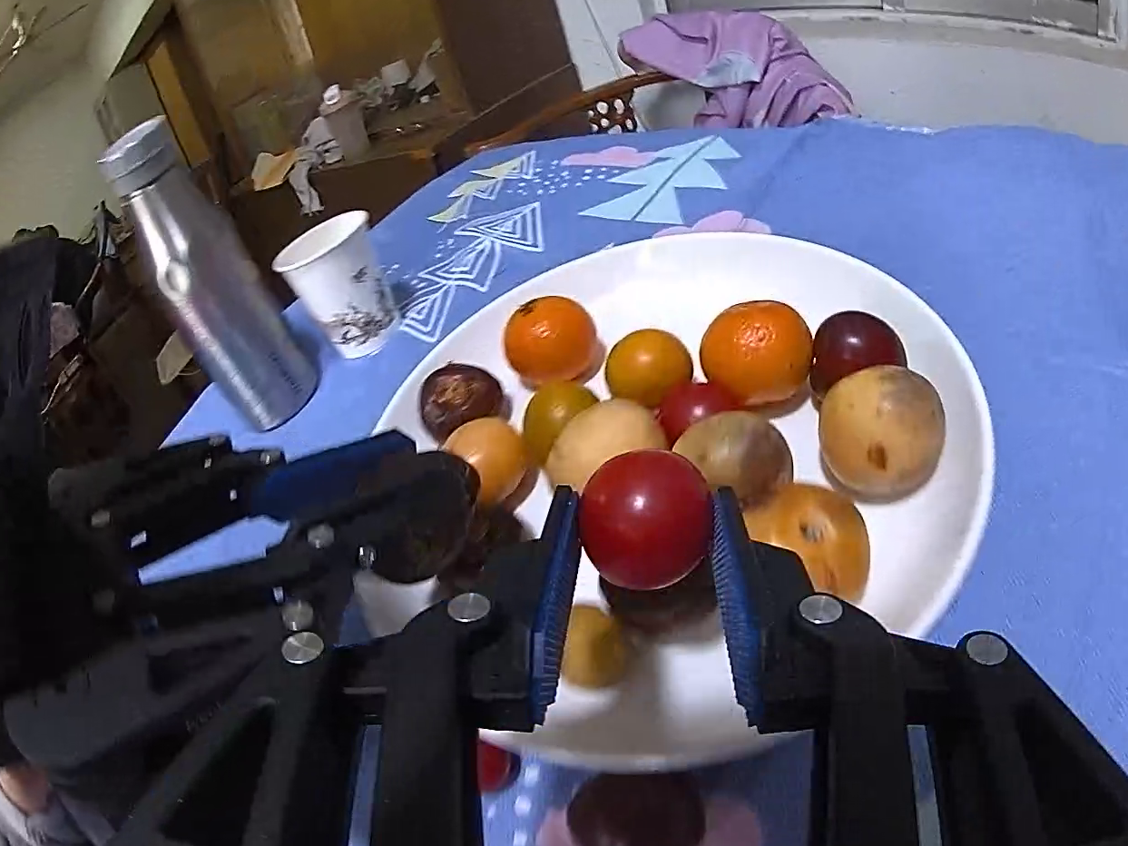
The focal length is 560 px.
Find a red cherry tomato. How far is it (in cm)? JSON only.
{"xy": [645, 515], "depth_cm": 11.1}
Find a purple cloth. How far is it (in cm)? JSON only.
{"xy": [757, 73], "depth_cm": 88.0}
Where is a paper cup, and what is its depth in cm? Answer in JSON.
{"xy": [333, 270], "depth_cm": 30.9}
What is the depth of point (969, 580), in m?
0.164
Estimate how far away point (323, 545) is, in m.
0.112
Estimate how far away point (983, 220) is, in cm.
31.2
